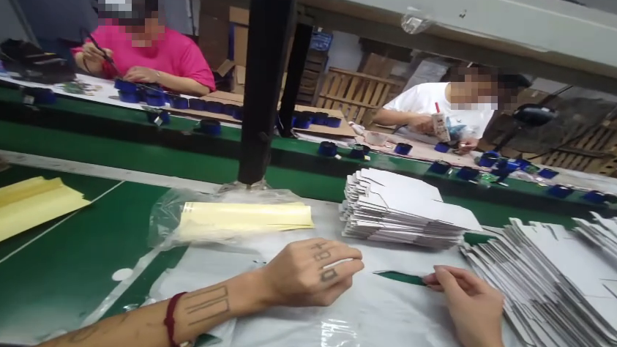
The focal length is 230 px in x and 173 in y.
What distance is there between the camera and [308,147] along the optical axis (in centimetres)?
79.6

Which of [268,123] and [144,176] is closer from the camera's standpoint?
[268,123]

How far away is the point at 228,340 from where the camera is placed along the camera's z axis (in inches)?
9.47

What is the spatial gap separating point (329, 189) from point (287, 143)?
0.855 feet

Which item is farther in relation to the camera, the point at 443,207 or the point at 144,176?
the point at 144,176

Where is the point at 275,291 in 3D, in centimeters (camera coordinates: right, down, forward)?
(-3.4, 16.3, 23.1)

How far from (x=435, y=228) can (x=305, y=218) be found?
0.22 meters

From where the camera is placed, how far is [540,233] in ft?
1.22

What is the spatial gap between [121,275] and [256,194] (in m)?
0.24

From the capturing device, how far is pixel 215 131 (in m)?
0.73

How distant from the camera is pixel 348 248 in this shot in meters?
0.25

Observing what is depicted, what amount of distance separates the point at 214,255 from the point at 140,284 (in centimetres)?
9.1

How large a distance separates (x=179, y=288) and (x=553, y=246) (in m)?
0.56

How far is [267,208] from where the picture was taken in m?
0.41

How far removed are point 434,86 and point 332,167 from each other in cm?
71.6

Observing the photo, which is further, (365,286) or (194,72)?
(194,72)

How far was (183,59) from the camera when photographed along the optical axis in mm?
1076

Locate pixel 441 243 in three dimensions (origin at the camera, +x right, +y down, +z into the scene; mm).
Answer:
(229, 159, 383)

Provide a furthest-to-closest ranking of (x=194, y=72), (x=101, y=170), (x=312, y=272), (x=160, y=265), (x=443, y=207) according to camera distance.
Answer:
1. (x=194, y=72)
2. (x=101, y=170)
3. (x=443, y=207)
4. (x=160, y=265)
5. (x=312, y=272)

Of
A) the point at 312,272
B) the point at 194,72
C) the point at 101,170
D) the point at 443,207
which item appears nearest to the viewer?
the point at 312,272

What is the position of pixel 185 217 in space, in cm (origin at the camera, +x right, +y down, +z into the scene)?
(-20.0, 9.5, 37.3)

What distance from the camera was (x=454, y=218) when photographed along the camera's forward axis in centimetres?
34.6

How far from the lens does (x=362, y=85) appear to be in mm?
3030
